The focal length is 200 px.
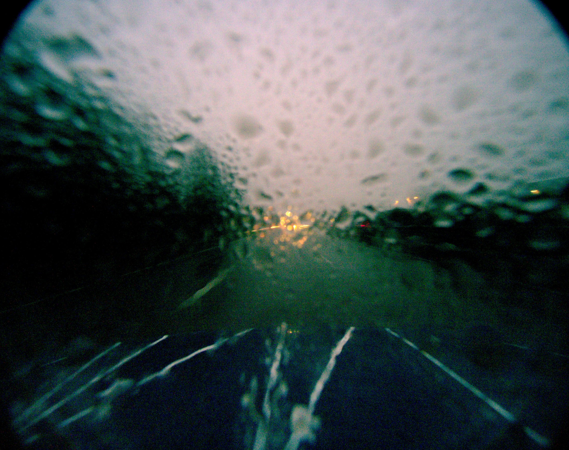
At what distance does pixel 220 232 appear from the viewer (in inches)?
1334

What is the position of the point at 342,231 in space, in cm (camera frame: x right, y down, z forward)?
(649, 45, 2263)

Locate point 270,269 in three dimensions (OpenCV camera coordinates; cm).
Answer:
(-57, 158, 757)

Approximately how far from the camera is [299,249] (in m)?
13.1

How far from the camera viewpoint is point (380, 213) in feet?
161

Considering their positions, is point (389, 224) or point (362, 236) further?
point (389, 224)

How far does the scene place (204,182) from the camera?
75.6 ft

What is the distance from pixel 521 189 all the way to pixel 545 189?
506cm

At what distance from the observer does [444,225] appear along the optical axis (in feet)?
85.5

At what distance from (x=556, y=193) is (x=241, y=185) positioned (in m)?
80.0

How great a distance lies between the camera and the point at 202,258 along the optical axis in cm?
1120

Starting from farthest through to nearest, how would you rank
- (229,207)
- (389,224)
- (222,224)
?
(389,224), (222,224), (229,207)

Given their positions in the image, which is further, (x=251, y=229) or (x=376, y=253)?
(x=251, y=229)

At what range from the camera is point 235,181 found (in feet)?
110

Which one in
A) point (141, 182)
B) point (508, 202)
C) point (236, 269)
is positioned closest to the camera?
point (236, 269)

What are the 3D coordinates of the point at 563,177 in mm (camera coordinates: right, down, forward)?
(70104, -12539, 50446)

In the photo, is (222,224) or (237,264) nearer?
(237,264)

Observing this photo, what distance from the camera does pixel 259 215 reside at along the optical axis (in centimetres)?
7749

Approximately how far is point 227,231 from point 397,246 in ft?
99.6

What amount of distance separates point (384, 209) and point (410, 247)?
1514 inches

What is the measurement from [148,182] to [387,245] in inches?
643

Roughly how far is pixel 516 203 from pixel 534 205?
6.46 m

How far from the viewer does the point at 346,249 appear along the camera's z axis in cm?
1198
